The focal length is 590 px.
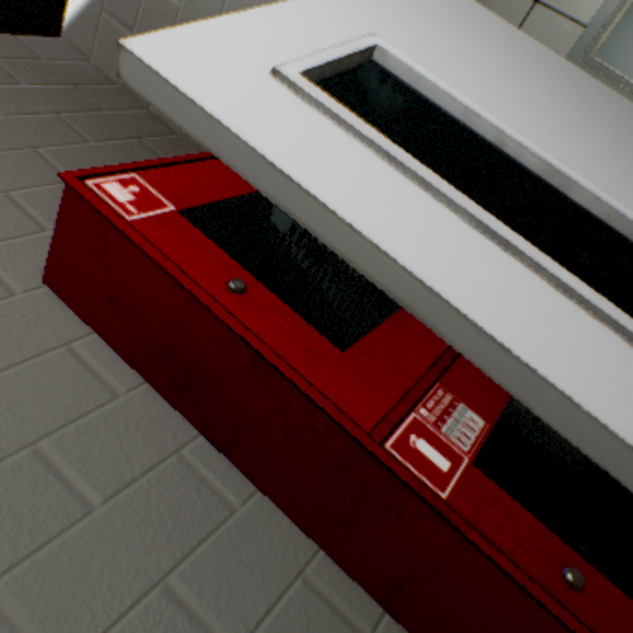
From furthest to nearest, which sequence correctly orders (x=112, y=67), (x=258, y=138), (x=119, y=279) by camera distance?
(x=112, y=67) → (x=119, y=279) → (x=258, y=138)

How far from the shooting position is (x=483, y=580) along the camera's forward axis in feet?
3.24

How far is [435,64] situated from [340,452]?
803mm

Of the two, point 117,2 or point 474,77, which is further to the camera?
point 117,2

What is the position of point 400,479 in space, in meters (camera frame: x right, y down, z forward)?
(0.14, 0.27, 0.99)

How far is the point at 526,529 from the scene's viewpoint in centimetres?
103

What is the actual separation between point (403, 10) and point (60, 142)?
3.60ft

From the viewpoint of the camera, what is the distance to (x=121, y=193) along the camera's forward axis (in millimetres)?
1237

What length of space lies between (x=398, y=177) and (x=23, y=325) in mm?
836

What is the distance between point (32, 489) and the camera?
1.00m

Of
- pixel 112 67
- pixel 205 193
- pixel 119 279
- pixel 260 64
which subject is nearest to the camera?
pixel 260 64

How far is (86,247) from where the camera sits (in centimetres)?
124

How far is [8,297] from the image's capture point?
1280 millimetres

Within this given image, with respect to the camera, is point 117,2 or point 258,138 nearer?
point 258,138

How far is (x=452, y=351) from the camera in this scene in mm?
1366

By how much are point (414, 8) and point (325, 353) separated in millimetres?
838

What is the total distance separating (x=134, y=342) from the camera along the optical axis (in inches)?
49.5

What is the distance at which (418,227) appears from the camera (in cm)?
87

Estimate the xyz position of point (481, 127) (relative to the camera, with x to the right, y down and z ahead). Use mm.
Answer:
(312, -358, 1119)

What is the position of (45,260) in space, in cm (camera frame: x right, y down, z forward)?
(-64, -13, 141)

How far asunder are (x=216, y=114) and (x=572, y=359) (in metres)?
0.62

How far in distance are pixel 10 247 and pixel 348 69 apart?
87 cm

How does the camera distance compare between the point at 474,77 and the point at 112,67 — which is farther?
the point at 112,67
